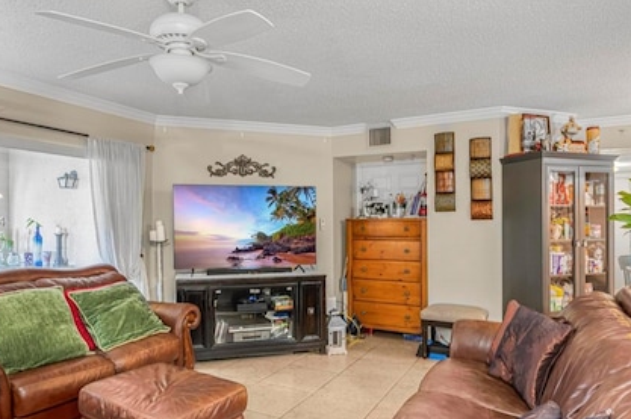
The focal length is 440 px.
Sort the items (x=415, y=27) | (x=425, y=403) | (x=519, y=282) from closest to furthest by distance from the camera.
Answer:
(x=425, y=403) < (x=415, y=27) < (x=519, y=282)

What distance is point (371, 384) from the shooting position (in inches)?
137

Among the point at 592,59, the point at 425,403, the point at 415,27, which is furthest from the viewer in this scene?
the point at 592,59

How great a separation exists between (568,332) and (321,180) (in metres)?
3.30

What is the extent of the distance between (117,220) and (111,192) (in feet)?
0.81

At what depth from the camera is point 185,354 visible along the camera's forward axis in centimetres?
316

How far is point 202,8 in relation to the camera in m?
2.19

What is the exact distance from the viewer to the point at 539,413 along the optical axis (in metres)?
1.29

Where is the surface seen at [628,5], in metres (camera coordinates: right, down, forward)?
(1.56, -1.02, 2.32)

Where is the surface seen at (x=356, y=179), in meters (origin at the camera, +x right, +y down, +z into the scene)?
(0.50, -0.37, 5.59)

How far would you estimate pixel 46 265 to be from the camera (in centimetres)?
416

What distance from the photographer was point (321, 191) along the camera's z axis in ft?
16.6

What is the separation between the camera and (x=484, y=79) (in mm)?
3463

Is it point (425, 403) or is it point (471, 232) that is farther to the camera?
point (471, 232)

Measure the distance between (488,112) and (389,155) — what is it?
109 centimetres

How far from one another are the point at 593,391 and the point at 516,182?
297 cm

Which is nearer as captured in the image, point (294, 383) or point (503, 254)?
point (294, 383)

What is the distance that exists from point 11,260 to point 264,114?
284 centimetres

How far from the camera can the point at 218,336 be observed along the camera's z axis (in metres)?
4.10

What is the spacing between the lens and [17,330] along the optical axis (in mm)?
2409

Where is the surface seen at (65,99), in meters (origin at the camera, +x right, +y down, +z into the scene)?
(-2.08, -0.91, 3.60)

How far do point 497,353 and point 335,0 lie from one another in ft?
6.63

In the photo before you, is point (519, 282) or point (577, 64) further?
point (519, 282)
